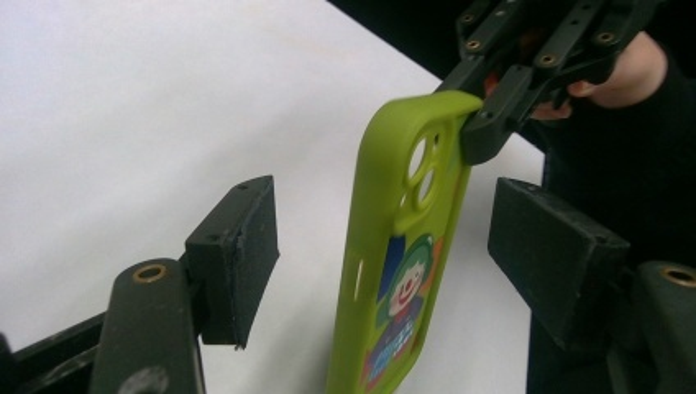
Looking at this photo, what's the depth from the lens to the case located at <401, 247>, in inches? About 5.0 in.
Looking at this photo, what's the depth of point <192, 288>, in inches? About 2.9 in.
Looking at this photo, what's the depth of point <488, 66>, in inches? About 6.9 in.
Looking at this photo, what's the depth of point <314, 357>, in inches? About 8.2 in.
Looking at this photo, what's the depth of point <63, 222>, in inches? About 7.7 in.
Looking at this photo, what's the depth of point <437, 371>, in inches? About 9.3 in.
